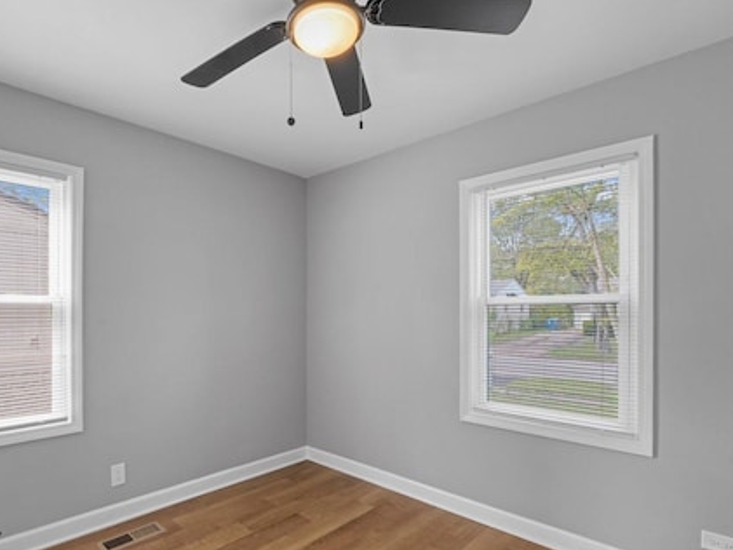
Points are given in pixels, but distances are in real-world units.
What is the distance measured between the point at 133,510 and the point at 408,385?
2089 mm

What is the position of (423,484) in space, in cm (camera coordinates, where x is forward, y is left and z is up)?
(314, -39, -153)

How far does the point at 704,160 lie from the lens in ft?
7.81

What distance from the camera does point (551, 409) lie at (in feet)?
9.05

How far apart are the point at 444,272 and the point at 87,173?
95.5 inches

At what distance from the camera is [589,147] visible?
270 centimetres

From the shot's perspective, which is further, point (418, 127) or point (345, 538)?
point (418, 127)

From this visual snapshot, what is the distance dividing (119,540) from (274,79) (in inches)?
110

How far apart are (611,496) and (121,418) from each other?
2919 millimetres

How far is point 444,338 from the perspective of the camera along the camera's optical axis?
124 inches

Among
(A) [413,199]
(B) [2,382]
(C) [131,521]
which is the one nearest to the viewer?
(B) [2,382]

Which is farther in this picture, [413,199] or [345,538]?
[413,199]

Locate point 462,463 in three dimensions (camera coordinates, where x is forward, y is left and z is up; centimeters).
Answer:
(299, -63, -129)

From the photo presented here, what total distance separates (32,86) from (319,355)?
279 cm

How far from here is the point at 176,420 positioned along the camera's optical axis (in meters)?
2.94

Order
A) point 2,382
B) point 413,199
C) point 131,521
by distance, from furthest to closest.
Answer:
point 413,199
point 131,521
point 2,382

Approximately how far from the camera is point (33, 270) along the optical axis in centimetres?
236

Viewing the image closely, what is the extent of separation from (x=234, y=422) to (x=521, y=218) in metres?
2.55

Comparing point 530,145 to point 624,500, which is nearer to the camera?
point 624,500

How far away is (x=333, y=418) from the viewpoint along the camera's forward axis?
3.75 metres

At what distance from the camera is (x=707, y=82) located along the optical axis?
7.88ft

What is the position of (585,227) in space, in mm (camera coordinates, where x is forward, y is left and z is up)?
(2739, -1224, 255)

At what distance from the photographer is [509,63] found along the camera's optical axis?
245 centimetres
